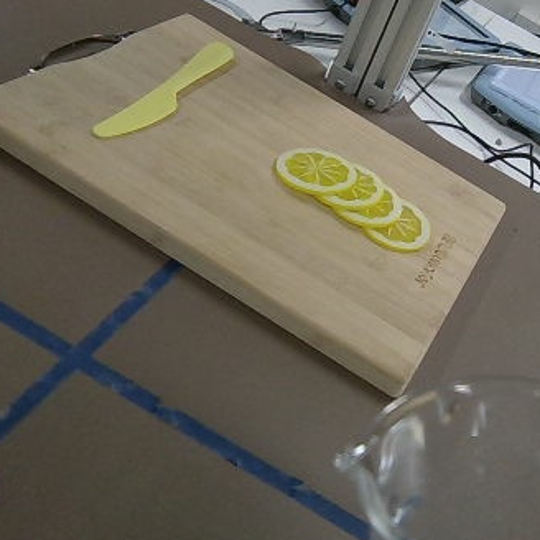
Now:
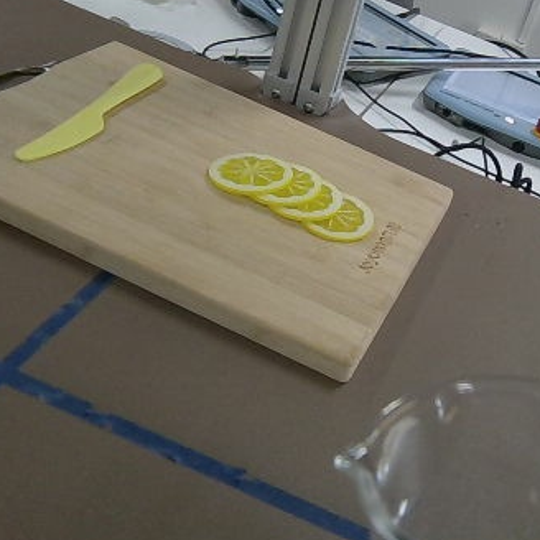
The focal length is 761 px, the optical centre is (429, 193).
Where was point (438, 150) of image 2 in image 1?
[488, 154]
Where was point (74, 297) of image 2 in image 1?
[145, 284]
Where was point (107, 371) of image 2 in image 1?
[174, 365]
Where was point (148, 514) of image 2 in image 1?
[211, 517]
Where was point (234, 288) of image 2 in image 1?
[297, 292]
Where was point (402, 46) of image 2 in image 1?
[455, 36]
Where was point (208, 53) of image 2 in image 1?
[265, 23]
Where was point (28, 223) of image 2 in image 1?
[104, 203]
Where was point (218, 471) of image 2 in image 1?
[275, 479]
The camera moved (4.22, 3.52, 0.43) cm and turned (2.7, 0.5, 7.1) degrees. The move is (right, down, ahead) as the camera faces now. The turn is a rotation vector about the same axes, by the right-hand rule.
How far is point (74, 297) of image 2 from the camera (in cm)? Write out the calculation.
Same point in image 1: (145, 284)
Lens distortion: small
Corrected for the turn = (145, 284) rotated by (-2.7, -0.5, -7.1) degrees = (151, 356)
Disparity in x = 151 - 74 = 77 px
Pixels from centre = 151 - 429 = -278 px
Depth = (focal length · move right - pixels from centre · move ahead) / disparity = (761 · 4.22 - (-278) · 0.43) / 77 = (3211.42 - (-119.54)) / 77 = 3330.96 / 77 = 43.3 cm
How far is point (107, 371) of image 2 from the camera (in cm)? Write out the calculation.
Same point in image 1: (174, 365)
Lens distortion: small
Corrected for the turn = (174, 365) rotated by (-2.7, -0.5, -7.1) degrees = (189, 435)
Disparity in x = 189 - 107 = 82 px
Pixels from centre = 189 - 429 = -240 px
Depth = (focal length · move right - pixels from centre · move ahead) / disparity = (761 · 4.22 - (-240) · 0.43) / 82 = (3211.42 - (-103.2)) / 82 = 3314.62 / 82 = 40.4 cm
